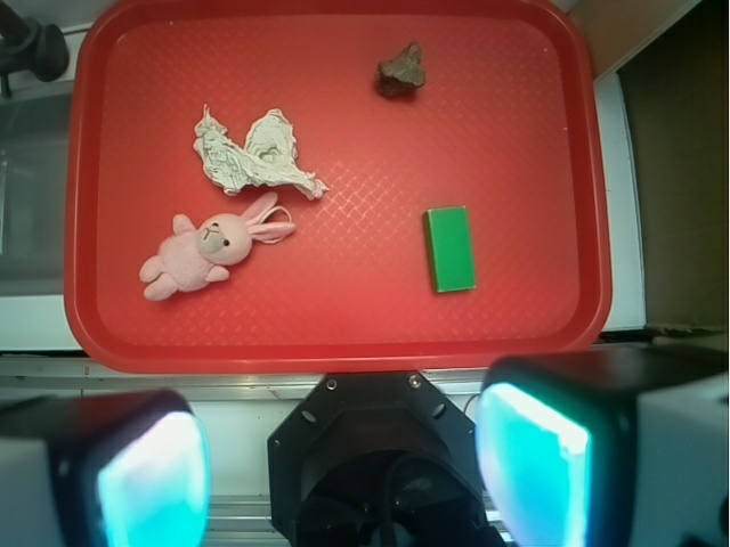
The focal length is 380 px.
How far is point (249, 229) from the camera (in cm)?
27.0
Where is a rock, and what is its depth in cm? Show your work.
Pixel: (403, 71)
Edge pixels: (376, 75), (421, 67)
Apparent size = √((421 - 376)² + (75 - 67)²) = 46 px
Physical size ≈ 3.3 cm
Depth = focal length · physical size / apparent size = 380 · 3.3 / 46 = 27.3 cm
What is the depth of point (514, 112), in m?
0.296
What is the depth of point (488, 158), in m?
0.293
